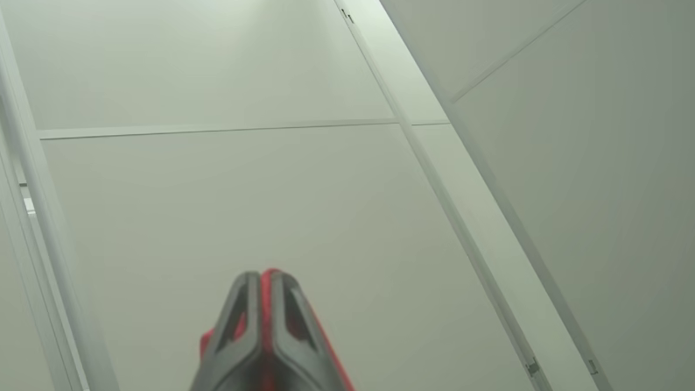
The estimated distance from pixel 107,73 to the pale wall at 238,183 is 28.7 centimetres.
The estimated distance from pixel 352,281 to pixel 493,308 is 42.6 centimetres.
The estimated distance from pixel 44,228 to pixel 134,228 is 12.3 centimetres.
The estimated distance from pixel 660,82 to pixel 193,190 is 83.2 centimetres.
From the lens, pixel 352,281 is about 83.3 centimetres away.
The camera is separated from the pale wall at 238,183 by 75.7 centimetres.
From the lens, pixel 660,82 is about 84.7 centimetres away.
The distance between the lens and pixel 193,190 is 69.5 centimetres.
